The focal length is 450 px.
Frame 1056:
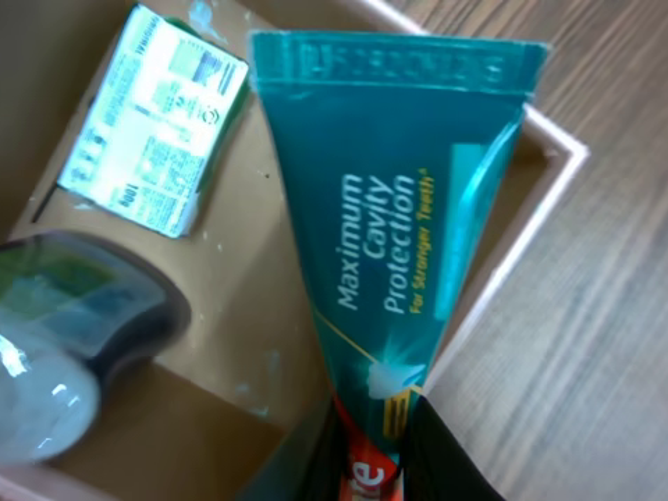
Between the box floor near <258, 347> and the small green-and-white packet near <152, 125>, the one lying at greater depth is the box floor.
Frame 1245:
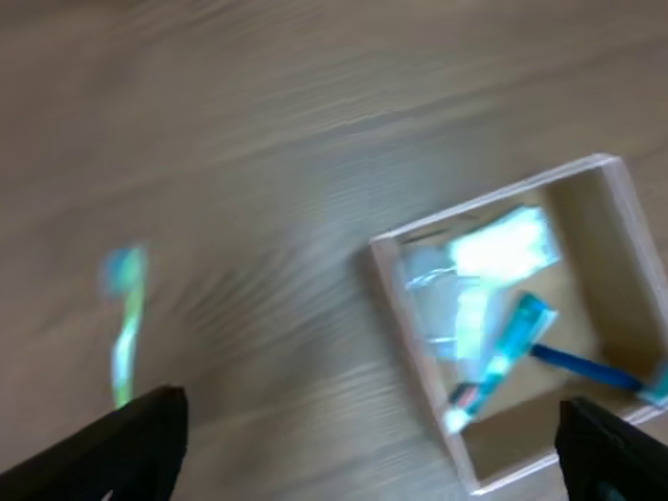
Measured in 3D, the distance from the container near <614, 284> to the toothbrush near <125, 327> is 40.8 cm.
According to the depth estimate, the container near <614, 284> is 35.5 cm from the camera.
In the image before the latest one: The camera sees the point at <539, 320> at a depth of 24.4 cm.
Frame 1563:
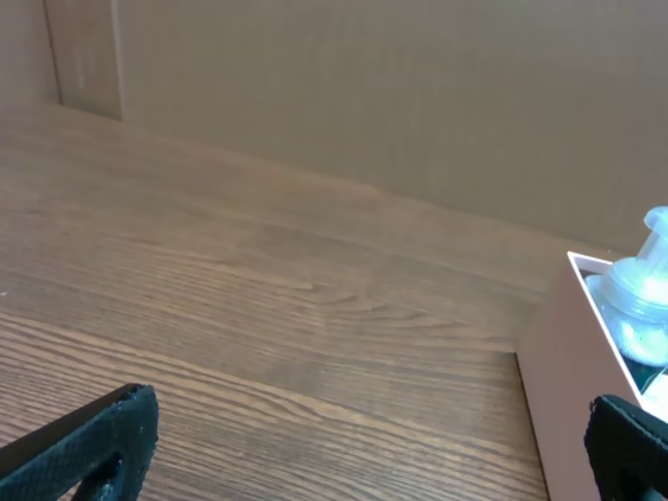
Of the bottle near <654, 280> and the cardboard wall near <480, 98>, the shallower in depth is the bottle.
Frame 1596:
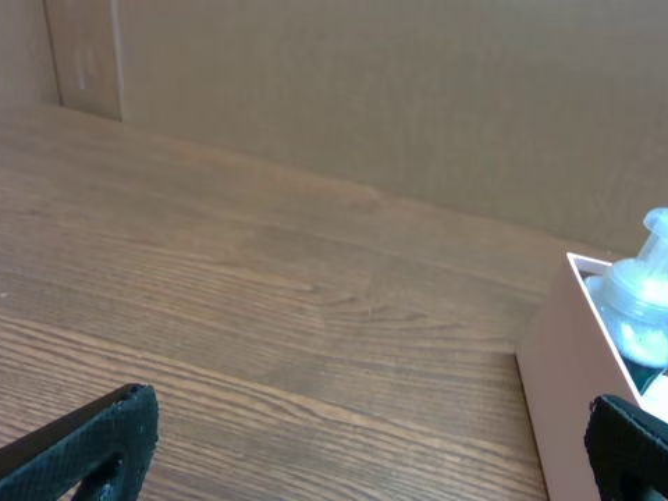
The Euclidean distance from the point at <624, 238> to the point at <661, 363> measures 39.2 cm.
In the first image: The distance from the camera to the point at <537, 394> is 25.1 cm.
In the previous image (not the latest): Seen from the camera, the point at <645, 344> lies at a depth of 24.2 cm.
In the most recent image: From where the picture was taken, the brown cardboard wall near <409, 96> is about 54.1 cm away.
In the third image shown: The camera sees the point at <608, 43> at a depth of 46.4 cm.
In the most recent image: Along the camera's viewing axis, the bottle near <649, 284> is 24.3 cm out.
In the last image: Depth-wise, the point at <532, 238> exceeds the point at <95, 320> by 23.2 cm.
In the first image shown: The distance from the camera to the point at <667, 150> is 22.6 cm.
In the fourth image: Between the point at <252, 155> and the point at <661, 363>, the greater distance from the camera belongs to the point at <252, 155>.
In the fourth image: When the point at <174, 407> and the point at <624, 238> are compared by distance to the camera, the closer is the point at <174, 407>.
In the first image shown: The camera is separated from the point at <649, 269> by 23.7 cm.
